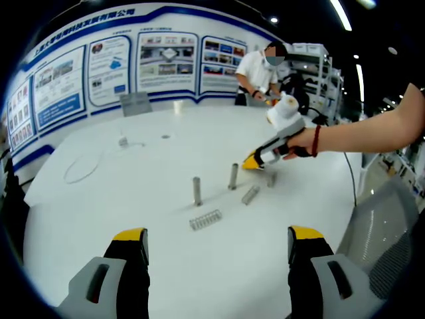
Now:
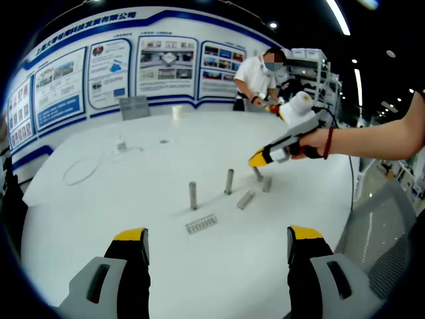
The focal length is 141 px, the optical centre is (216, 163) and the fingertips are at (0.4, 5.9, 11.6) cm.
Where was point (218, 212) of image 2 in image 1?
[223, 207]
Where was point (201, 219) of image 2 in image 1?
[205, 215]
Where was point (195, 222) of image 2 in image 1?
[199, 219]
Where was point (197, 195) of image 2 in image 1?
[201, 190]
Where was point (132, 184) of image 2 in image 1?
[134, 181]
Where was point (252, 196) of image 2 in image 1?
[256, 191]
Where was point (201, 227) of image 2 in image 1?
[206, 223]
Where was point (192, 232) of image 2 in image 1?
[196, 228]
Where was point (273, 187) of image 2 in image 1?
[277, 182]
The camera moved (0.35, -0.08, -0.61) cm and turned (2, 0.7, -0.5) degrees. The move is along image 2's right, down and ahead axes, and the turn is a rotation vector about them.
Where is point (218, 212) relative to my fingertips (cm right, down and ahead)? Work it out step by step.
Same point in image 1: (223, 207)
Lens distortion: small
Corrected for the turn = (223, 207) rotated by (-2, -0.7, 0.5) degrees = (221, 212)
Disparity in x = 221 - 218 = 3 px, too small to triangulate
Estimated depth: about 24.9 cm
Right of the camera: about 0.5 cm
Down from the camera: about 9.1 cm
Offset = (right, down, depth) - fingertips = (0.5, 9.1, 24.9) - (0.4, 5.9, 11.6) = (0.1, 3.2, 13.3) cm
Between the fingers? no
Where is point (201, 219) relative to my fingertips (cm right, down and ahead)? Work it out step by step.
Same point in image 1: (205, 215)
Lens distortion: small
Corrected for the turn = (205, 215) rotated by (-2, -0.7, 0.5) degrees = (203, 221)
Disparity in x = 203 - 201 = 2 px, too small to triangulate
Estimated depth: about 22.2 cm
Right of the camera: about -2.4 cm
Down from the camera: about 9.4 cm
Offset = (right, down, depth) - fingertips = (-2.4, 9.4, 22.2) - (0.4, 5.9, 11.6) = (-2.8, 3.5, 10.6) cm
Between the fingers? no
